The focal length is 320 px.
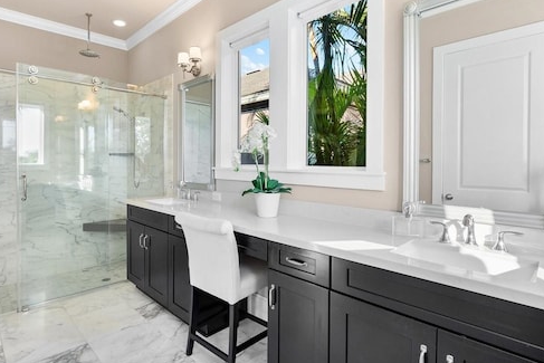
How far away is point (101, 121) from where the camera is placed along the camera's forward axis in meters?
3.02

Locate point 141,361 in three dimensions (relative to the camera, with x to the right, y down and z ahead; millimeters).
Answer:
(-771, 1047, 1907)

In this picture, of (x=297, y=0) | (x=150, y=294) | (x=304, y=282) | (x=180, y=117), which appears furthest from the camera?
(x=180, y=117)

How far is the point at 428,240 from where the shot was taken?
1.53 metres

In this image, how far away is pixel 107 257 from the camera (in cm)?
313

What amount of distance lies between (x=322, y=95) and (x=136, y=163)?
2168 millimetres

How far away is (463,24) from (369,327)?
54.1 inches

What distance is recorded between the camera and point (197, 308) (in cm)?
203

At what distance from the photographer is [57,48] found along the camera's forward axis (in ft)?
11.6

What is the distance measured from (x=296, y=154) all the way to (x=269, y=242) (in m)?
0.83

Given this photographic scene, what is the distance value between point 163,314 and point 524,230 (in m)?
2.29

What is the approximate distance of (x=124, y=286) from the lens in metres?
2.99

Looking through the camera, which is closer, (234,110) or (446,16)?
(446,16)

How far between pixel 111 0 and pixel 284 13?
1948mm

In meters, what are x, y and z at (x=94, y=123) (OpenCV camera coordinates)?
(-1.73, -0.57, 2.98)

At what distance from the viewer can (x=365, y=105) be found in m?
1.95

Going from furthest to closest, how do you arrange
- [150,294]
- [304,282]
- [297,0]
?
[150,294] > [297,0] > [304,282]

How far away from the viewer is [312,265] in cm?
146

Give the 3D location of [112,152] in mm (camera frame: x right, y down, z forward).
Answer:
(-1630, -298, 3149)

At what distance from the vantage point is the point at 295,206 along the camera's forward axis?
2.20m

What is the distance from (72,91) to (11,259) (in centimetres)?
182

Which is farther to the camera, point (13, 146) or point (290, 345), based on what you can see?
point (13, 146)
